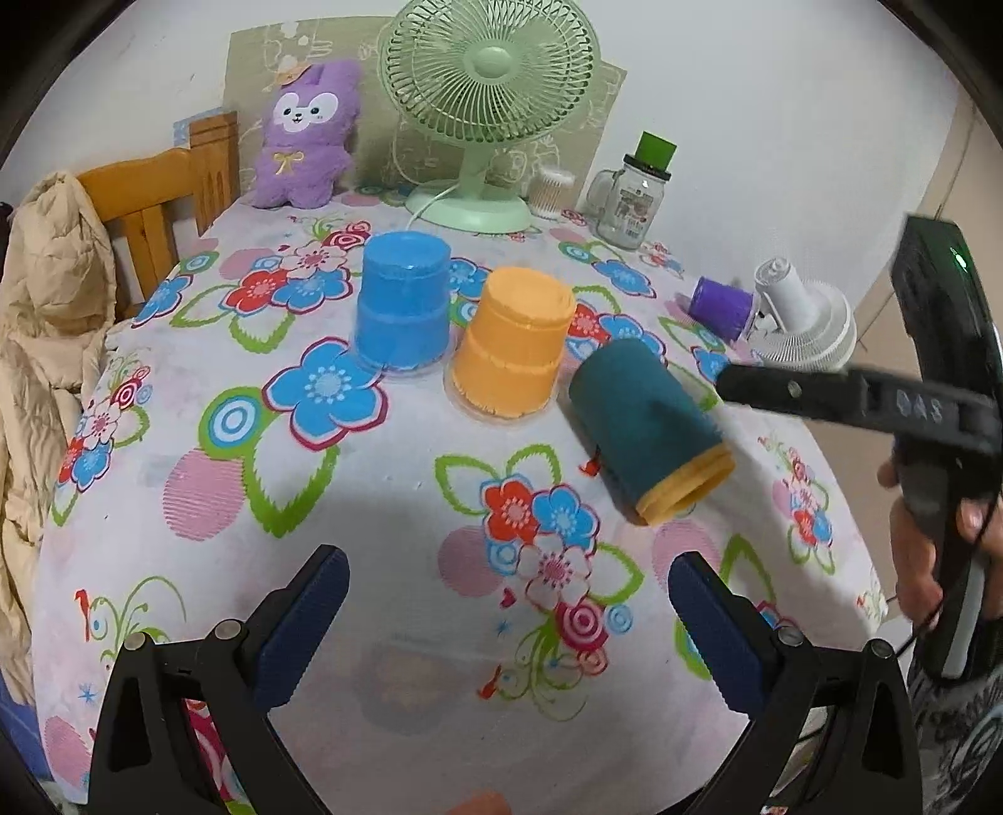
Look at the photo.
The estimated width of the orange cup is 2.2 inches.
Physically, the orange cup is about 3.6 inches in length.
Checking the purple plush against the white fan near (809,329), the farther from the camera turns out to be the white fan.
